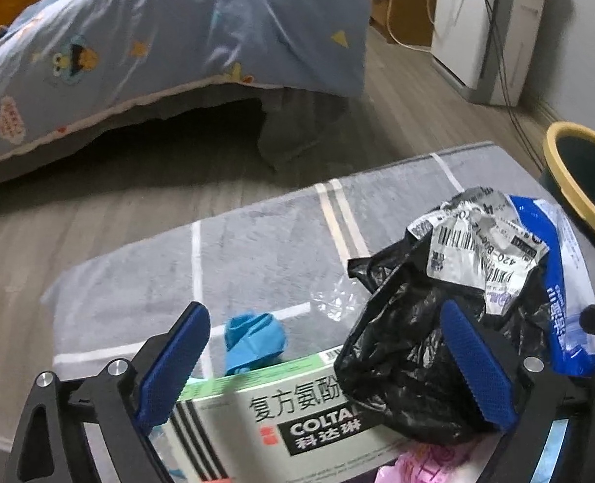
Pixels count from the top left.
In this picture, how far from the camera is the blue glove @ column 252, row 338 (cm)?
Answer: It's roughly 15.1 cm from the lens.
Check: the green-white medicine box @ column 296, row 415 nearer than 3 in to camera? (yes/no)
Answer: no
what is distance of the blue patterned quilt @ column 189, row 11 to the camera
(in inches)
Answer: That's 16.0 in.
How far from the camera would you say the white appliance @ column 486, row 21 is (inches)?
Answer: Maybe 22.6 in.
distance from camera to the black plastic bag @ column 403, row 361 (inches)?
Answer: 4.7 in or so.
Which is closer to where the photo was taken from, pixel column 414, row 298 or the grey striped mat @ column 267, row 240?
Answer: I'd say pixel column 414, row 298.
